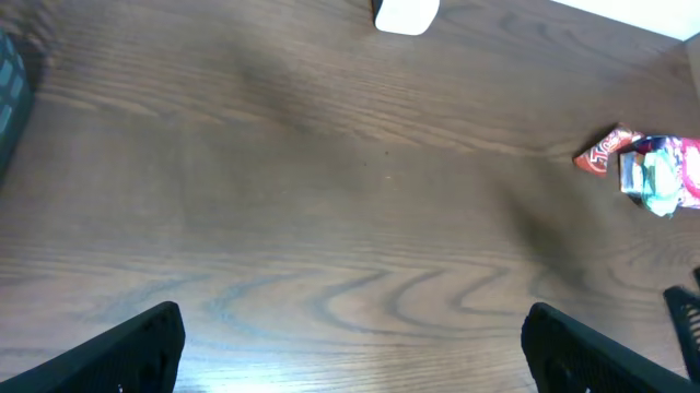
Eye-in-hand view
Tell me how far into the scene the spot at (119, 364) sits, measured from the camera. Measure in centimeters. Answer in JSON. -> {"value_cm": 7.1}
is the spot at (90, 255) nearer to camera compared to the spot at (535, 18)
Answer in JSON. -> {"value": true}
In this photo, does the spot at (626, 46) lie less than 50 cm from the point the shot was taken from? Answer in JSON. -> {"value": false}
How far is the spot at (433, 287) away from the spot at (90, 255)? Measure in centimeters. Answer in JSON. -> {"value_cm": 40.2}
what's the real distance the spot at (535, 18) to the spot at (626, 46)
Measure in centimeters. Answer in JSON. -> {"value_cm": 24.8}
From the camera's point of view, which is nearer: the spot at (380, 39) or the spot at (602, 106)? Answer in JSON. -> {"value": "spot at (380, 39)"}
